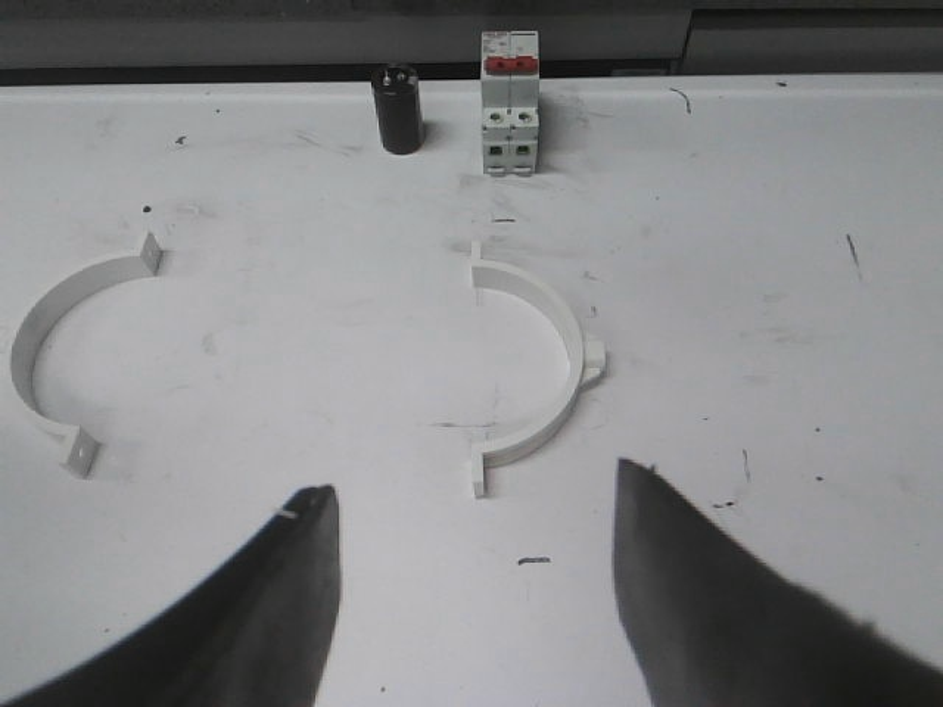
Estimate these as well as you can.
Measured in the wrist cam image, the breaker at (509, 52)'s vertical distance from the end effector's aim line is 8 cm up.
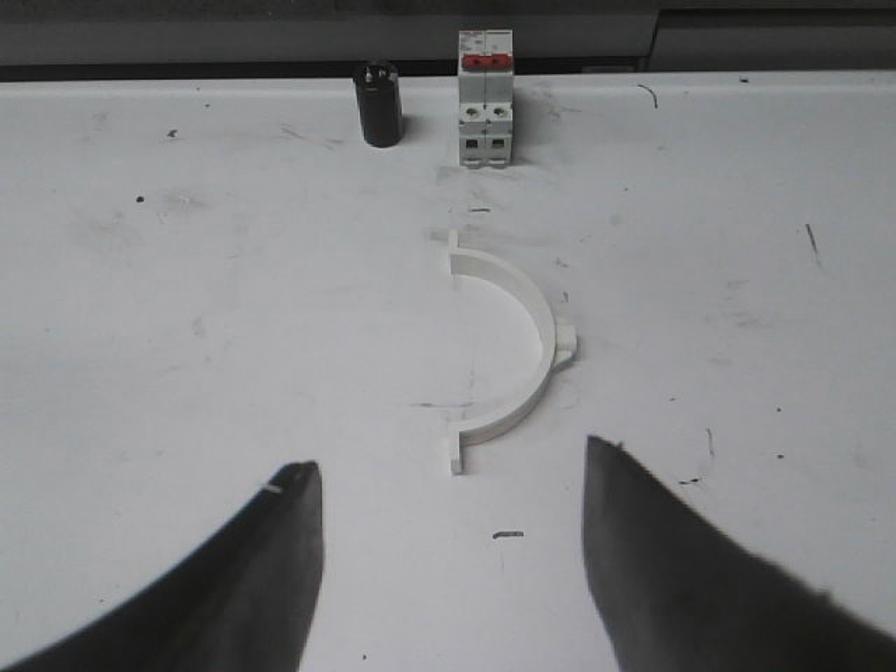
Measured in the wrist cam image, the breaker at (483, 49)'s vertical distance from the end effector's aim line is 8 cm up.
